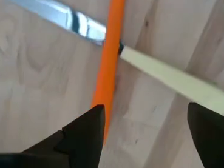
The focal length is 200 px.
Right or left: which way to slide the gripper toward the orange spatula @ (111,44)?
My answer: left.
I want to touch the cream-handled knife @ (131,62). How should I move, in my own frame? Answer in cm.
Should be 0.6 cm to the left, 0.9 cm up and 6.4 cm forward.
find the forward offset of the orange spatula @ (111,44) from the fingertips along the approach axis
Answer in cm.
That'd be 6.4 cm.
